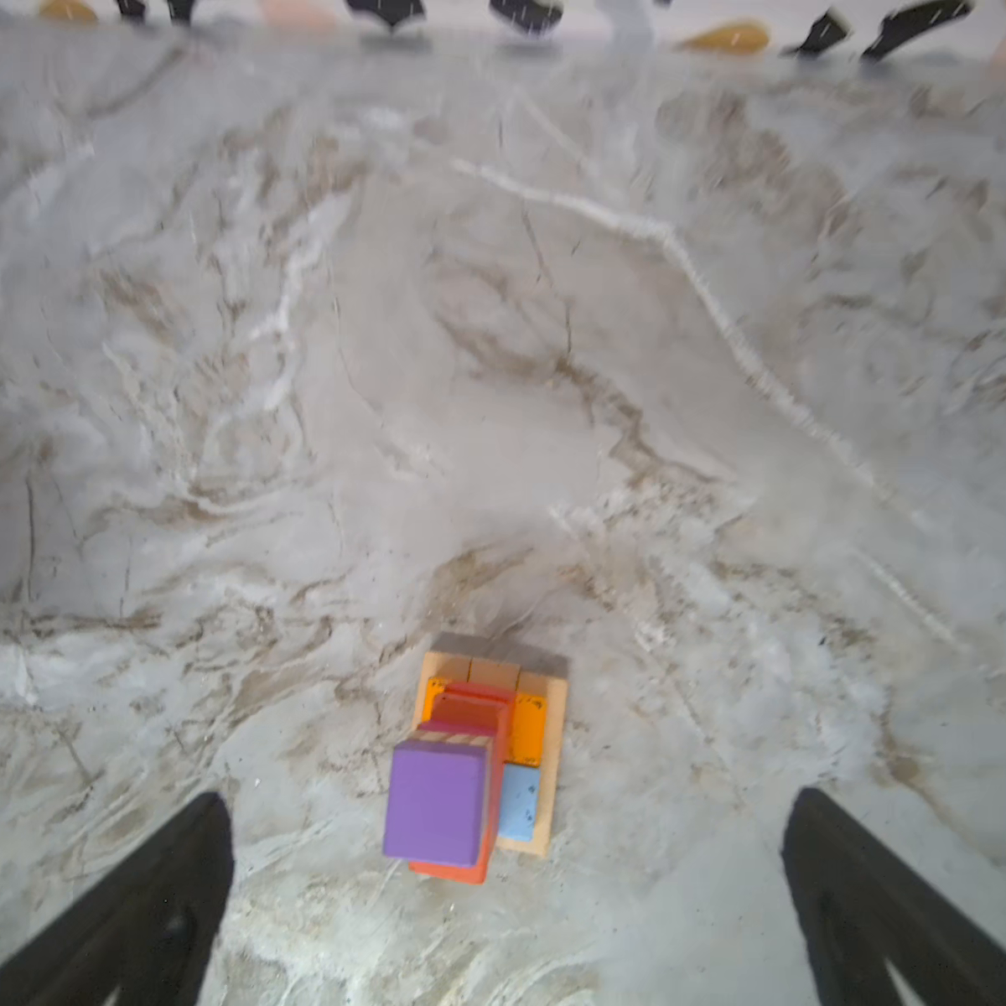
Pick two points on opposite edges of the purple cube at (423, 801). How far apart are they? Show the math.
Physical size ≈ 3.1 cm
Opposite edges: (388, 798), (484, 808)
Size in pixels = sqrt((484 - 388)^2 + (808 - 798)^2) = 97 px
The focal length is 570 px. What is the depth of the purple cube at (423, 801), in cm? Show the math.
Depth = focal length * physical size / size in pixels = 570 * 3.1 / 97 = 18.2 cm
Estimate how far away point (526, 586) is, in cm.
30.5
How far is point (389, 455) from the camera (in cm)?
32.7
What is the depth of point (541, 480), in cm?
31.7
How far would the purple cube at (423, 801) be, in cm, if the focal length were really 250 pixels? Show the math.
Depth = focal length * physical size / size in pixels = 250 * 3.1 / 97 = 8.0 cm
